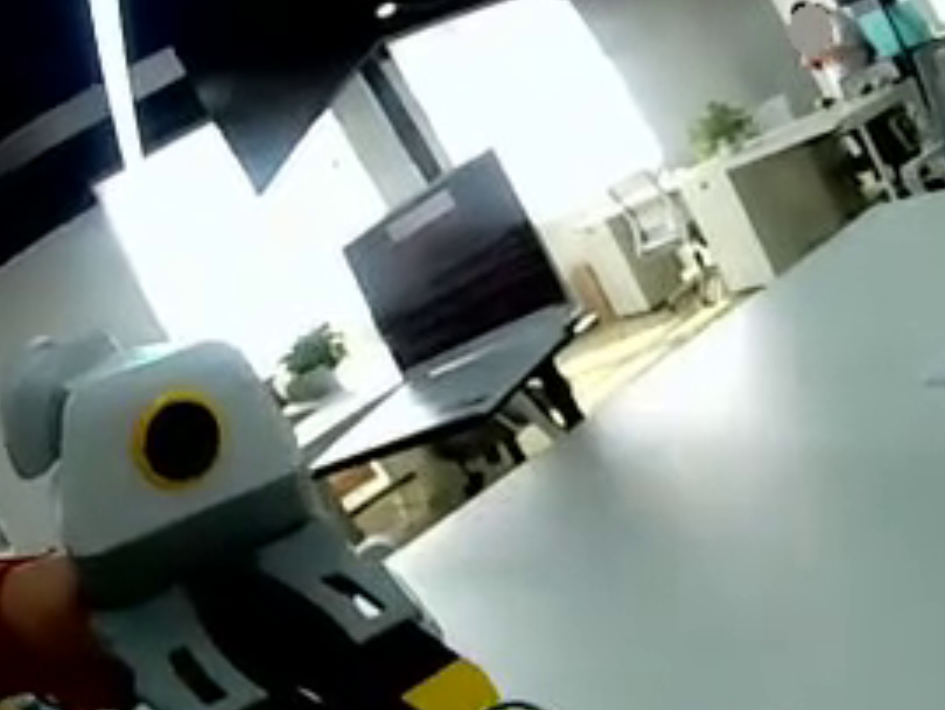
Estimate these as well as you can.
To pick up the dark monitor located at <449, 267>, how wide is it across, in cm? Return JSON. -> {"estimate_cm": 22}
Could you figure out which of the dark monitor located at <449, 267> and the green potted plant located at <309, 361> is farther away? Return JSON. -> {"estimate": "green potted plant"}
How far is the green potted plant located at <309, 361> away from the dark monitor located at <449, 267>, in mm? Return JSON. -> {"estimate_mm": 2338}
